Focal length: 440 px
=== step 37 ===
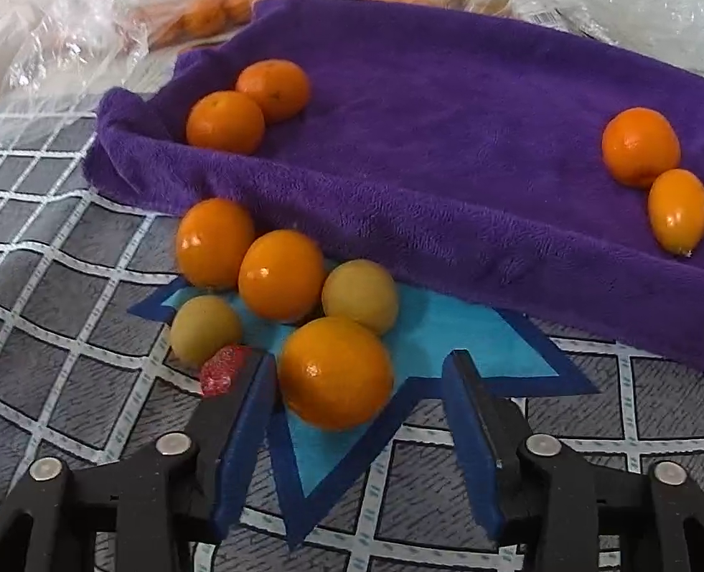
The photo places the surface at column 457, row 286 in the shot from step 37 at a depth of sixteen centimetres.
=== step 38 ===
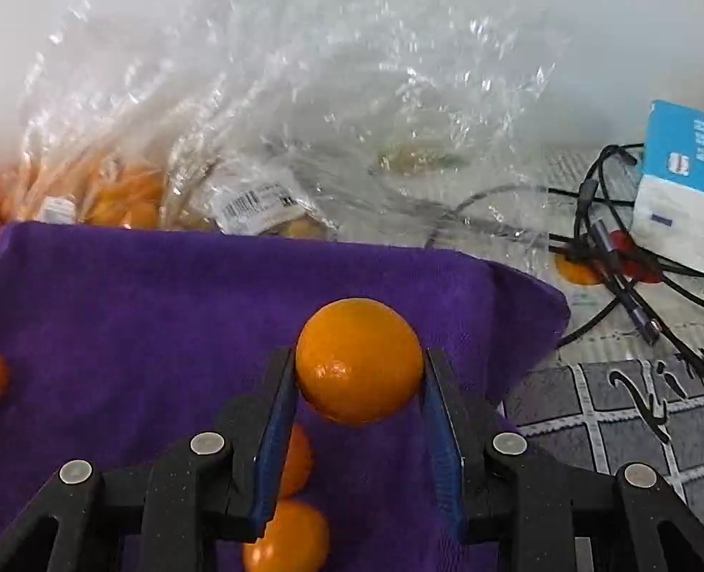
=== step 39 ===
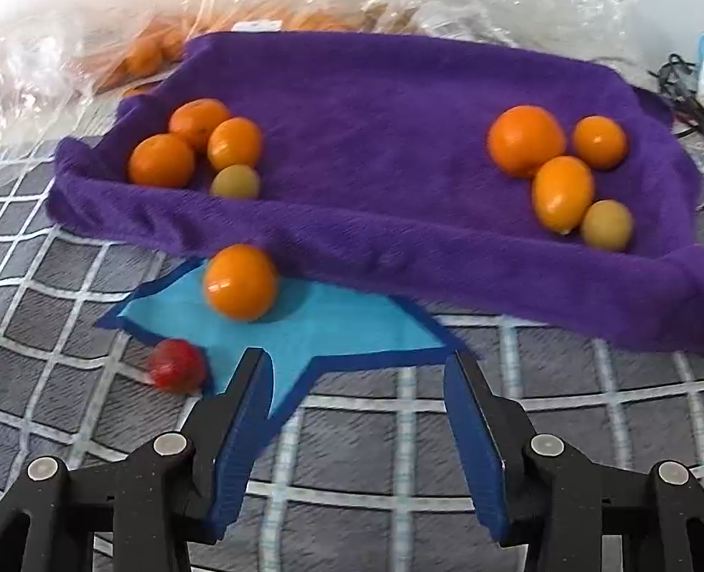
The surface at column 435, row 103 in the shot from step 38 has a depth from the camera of twenty-six centimetres.
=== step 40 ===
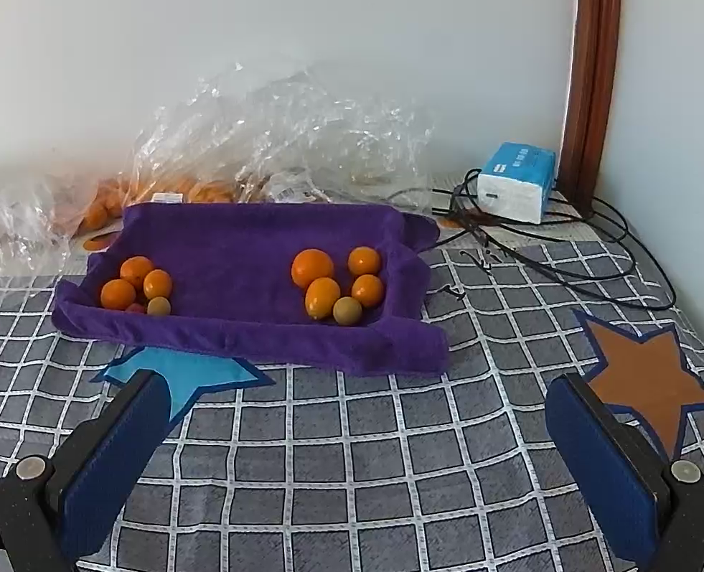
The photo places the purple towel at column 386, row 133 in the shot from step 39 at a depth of twenty-seven centimetres.
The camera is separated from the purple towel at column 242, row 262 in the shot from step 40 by forty-nine centimetres.
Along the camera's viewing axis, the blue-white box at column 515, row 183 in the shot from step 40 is fifty-two centimetres out.
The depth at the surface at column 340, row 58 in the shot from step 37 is twenty-eight centimetres.
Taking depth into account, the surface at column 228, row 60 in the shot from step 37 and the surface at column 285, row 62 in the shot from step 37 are four centimetres apart.
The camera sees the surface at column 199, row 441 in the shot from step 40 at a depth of thirty-two centimetres.
